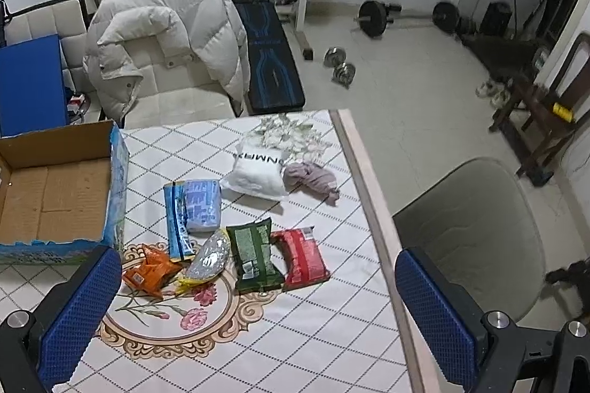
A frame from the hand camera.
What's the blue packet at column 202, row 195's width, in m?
Approximately 0.065 metres.
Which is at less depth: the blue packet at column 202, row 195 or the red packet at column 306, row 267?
The red packet.
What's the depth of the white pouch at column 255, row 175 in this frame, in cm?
Somewhere near 60.4 centimetres.
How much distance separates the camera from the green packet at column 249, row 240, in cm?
Roughly 54.5 centimetres from the viewpoint.
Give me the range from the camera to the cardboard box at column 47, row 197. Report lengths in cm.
Maybe 60.3 centimetres.
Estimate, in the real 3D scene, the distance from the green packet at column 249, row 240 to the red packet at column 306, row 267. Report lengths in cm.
Just about 10.6 centimetres.
